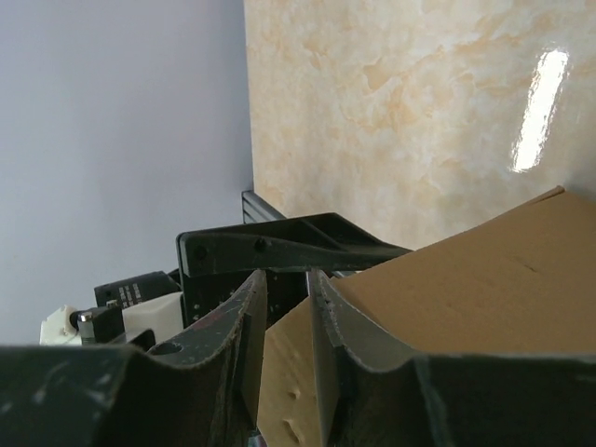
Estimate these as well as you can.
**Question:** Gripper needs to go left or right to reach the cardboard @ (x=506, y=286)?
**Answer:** Right.

